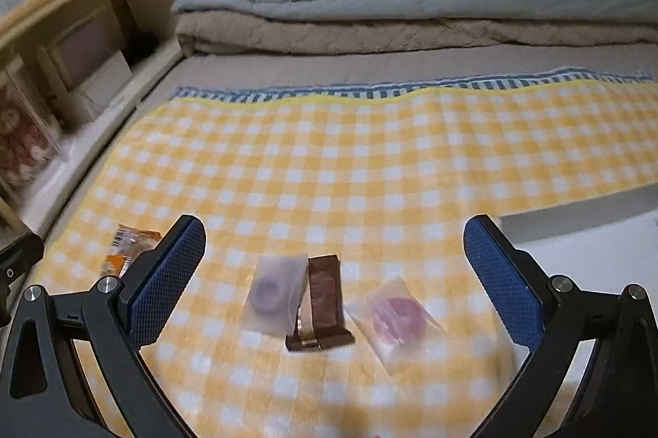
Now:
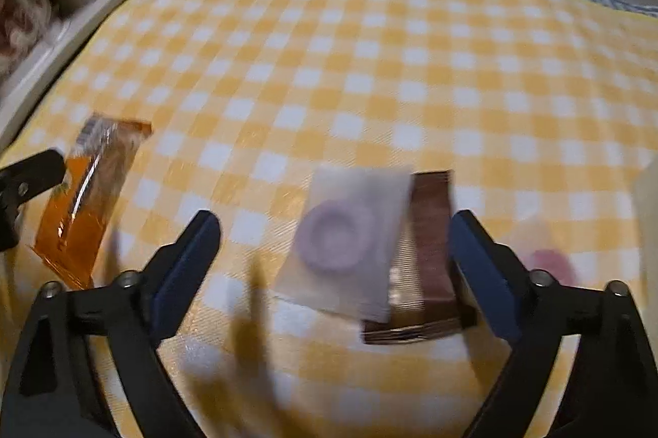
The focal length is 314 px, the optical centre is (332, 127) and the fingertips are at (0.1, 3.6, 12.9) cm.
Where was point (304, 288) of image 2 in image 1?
[254, 321]
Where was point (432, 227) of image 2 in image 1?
[322, 287]
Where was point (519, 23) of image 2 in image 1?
[408, 133]
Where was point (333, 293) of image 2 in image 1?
[269, 323]
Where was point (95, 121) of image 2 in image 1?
[124, 231]
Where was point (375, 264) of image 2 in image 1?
[288, 307]
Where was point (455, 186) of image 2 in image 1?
[343, 263]
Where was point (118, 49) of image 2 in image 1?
[126, 175]
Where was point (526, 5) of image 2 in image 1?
[418, 114]
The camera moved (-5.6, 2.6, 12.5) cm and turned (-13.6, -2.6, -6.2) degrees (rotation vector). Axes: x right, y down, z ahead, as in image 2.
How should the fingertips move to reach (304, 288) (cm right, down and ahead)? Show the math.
In image 1: (254, 321)
Lens distortion: too large to triangulate
Estimated depth: about 12.8 cm
Right of the camera: about -1.3 cm
Down from the camera: about 7.3 cm
Offset = (right, down, depth) - fingertips = (-1.3, 7.3, 12.8) - (0.1, 3.6, 12.9) = (-1.4, 3.7, -0.1) cm
Would the fingertips close on that exact spot? no
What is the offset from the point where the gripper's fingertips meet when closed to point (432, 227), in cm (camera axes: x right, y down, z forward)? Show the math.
In image 1: (322, 287)
Lens distortion: too large to triangulate
Estimated depth: about 14.0 cm
Right of the camera: about 4.8 cm
Down from the camera: about 4.8 cm
Offset = (right, down, depth) - fingertips = (4.8, 4.8, 14.0) - (0.1, 3.6, 12.9) = (4.7, 1.2, 1.1) cm
Would the fingertips close on that exact spot? maybe
